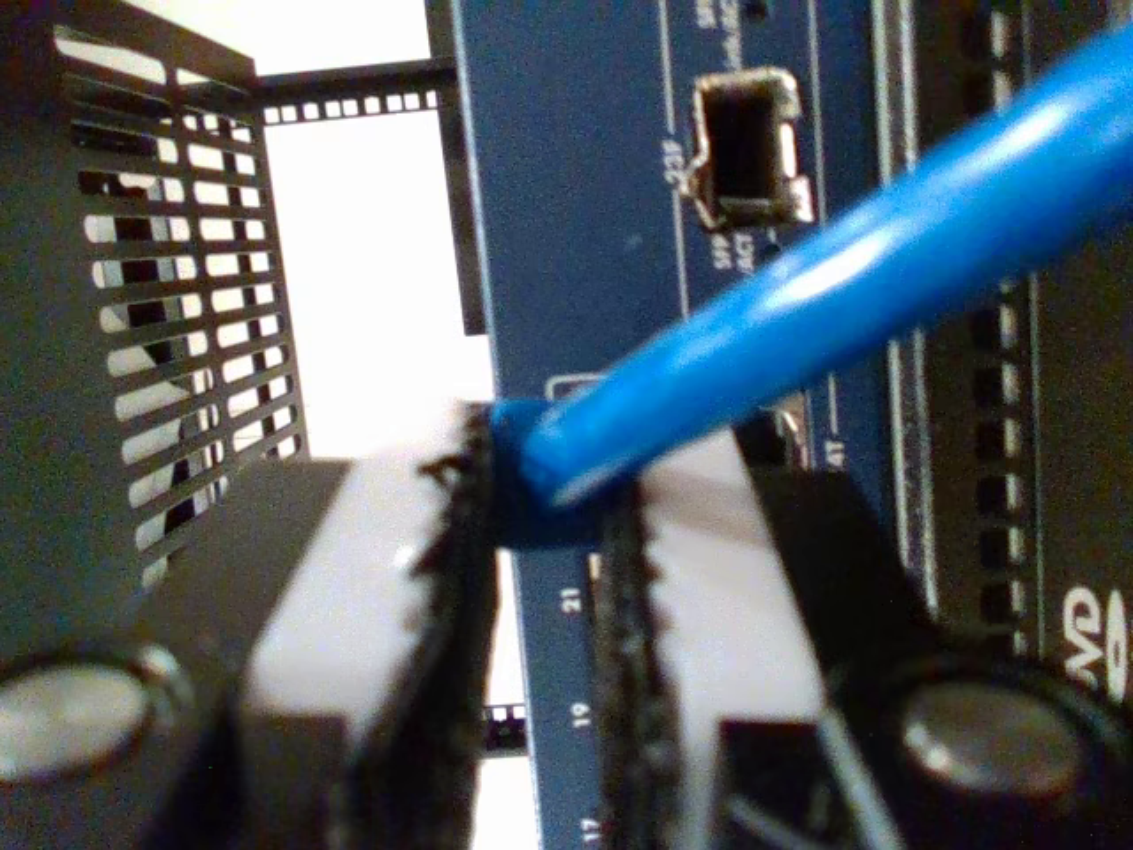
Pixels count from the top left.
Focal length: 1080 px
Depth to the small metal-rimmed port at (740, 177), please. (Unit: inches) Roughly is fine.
approx. 5 inches
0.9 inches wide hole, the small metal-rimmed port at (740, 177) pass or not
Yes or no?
yes
